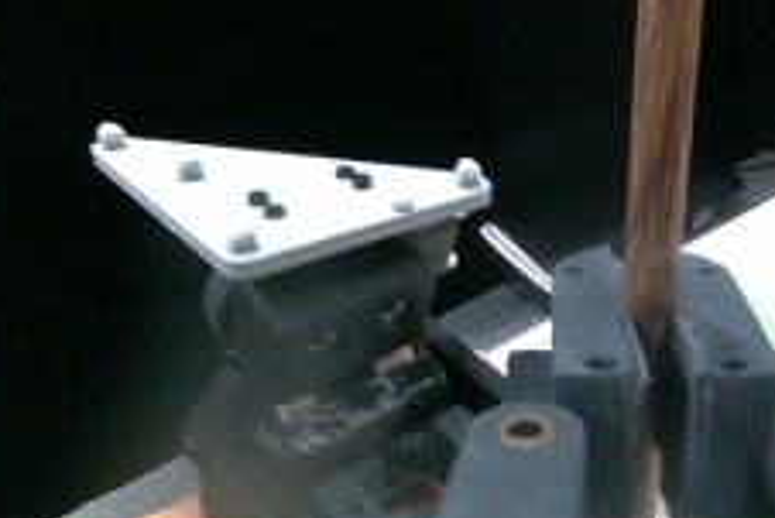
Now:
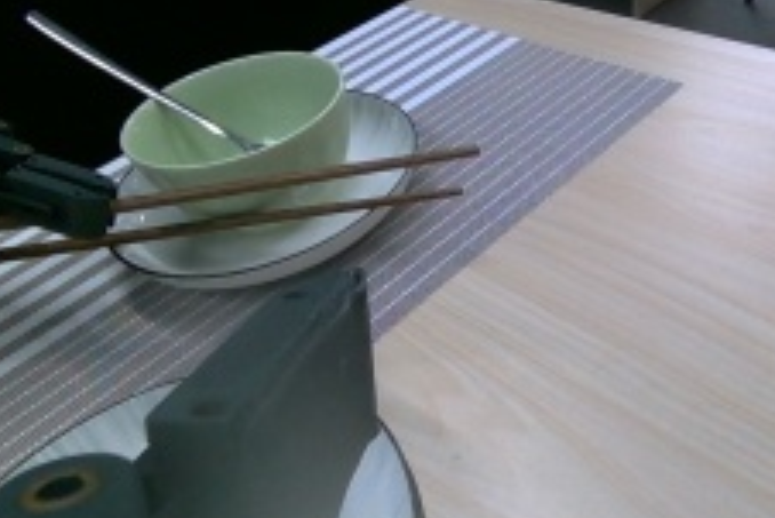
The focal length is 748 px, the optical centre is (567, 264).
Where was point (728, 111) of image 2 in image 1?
out of view
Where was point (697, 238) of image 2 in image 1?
out of view
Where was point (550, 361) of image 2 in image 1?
out of view
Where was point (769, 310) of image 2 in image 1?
out of view
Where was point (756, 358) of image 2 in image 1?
out of view
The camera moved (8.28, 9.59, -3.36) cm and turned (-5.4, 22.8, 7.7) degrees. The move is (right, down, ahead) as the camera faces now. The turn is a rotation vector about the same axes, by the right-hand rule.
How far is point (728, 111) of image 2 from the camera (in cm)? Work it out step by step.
Match in image 1: out of view, so can't triangulate
Depth: about 47.2 cm
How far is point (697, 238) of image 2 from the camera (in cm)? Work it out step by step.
Match in image 1: out of view, so can't triangulate
Depth: about 38.9 cm
